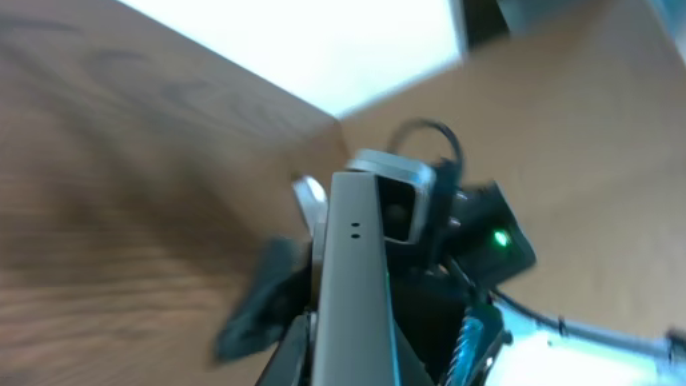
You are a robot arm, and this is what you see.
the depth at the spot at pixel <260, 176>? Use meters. 0.644
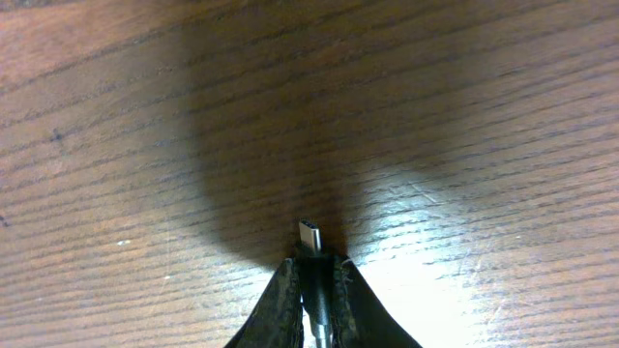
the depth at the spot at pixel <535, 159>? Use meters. 0.077
